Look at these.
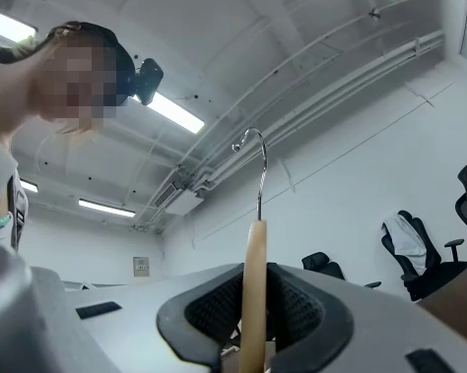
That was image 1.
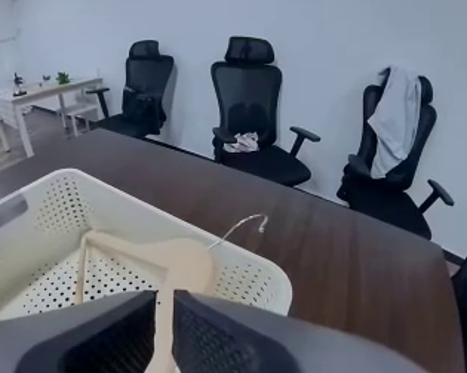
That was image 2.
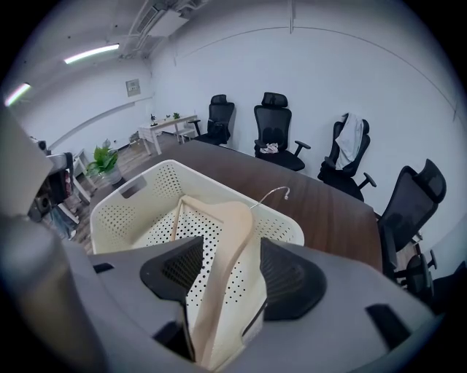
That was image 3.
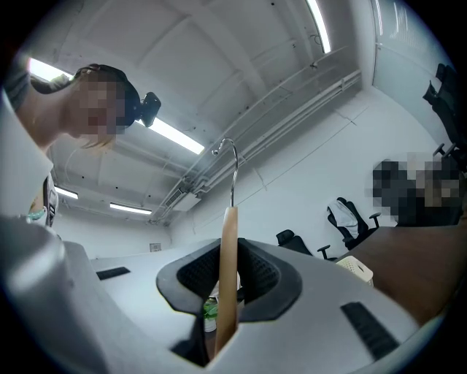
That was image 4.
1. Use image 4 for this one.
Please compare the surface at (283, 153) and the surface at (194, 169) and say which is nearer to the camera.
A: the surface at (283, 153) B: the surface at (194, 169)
A
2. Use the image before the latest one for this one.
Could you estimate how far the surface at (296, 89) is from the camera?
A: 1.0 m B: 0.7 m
A
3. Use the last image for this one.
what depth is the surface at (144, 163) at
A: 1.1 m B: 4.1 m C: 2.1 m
C
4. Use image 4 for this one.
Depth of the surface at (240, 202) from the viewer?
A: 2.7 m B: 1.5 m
A
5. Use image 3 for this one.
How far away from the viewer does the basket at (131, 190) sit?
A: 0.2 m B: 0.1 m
A
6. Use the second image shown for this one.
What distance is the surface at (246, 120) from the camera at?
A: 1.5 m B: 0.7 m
A
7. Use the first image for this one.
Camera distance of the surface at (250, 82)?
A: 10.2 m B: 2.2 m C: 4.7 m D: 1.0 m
B
